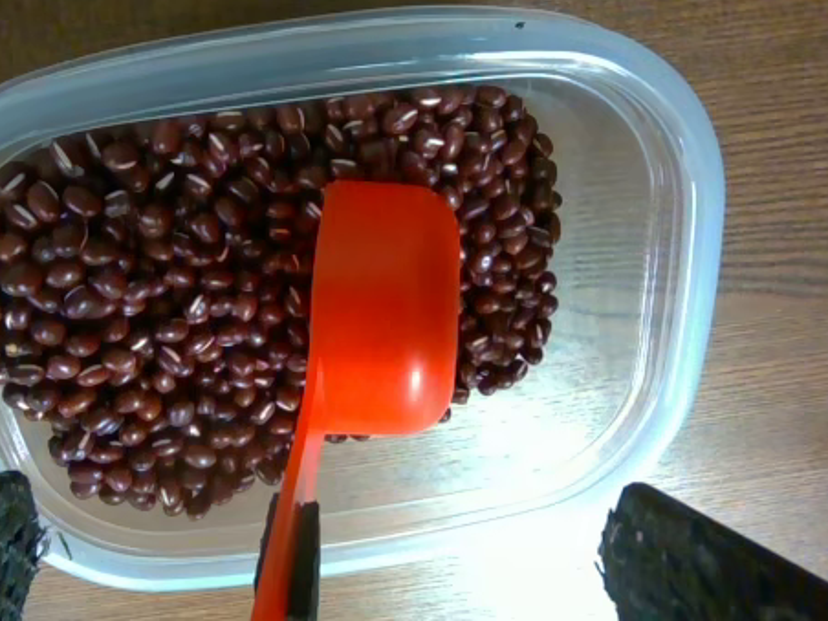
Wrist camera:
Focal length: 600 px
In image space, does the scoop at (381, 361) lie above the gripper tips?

Yes.

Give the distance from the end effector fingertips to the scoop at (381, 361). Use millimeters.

Approx. 34 millimeters.

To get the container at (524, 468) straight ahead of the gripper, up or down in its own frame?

Down.

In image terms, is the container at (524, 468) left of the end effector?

No.

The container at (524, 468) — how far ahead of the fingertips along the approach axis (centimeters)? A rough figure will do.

Approx. 11 centimeters.

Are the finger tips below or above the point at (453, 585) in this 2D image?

Above.

